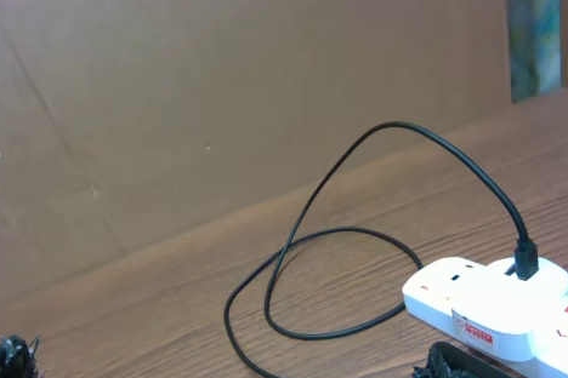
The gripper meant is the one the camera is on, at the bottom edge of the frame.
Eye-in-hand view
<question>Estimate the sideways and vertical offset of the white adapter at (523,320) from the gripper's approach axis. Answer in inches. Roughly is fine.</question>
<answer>Right 7 inches; down 3 inches.</answer>
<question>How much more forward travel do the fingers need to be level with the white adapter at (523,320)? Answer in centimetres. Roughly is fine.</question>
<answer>About 12 centimetres.</answer>
